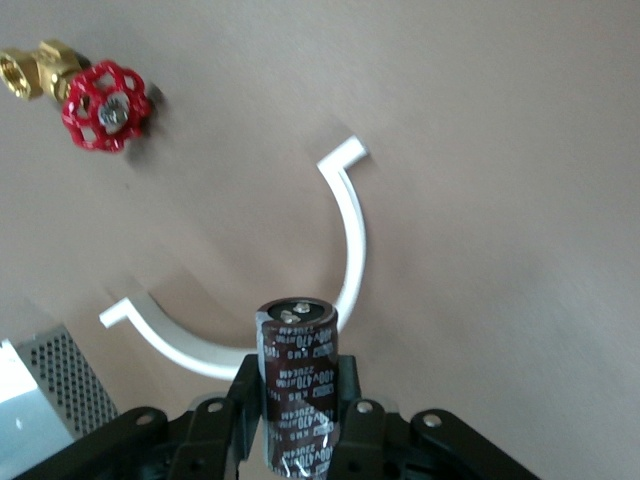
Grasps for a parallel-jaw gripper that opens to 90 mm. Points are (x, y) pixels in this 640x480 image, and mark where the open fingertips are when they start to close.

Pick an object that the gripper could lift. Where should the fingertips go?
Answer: [[88, 175], [151, 37]]

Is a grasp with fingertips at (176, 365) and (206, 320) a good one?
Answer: Yes

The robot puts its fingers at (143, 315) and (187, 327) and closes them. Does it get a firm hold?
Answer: No

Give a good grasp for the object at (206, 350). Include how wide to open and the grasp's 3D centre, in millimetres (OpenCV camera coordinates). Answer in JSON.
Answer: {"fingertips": [[168, 360], [193, 310]], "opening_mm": 44, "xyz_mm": [-96, 62, 262]}

